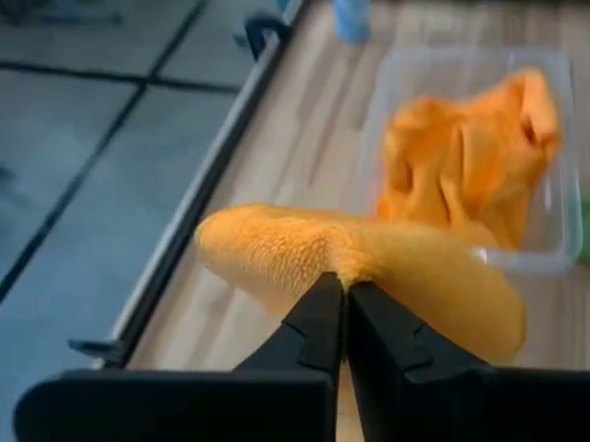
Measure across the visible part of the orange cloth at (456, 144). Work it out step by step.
Actual size ~ 15.3 cm
Edges: (389, 125), (545, 169)
Size in pixels = sqrt((545 - 389)**2 + (169 - 125)**2) = 162 px
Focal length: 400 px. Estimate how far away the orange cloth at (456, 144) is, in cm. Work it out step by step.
Depth = focal length * actual size / size in pixels = 400 * 15.3 / 162 = 37.8 cm
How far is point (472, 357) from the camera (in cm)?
6.3
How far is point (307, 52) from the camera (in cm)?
71.8
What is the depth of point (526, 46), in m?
0.625
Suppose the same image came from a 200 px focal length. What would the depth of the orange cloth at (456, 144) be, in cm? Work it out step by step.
Depth = focal length * actual size / size in pixels = 200 * 15.3 / 162 = 18.9 cm
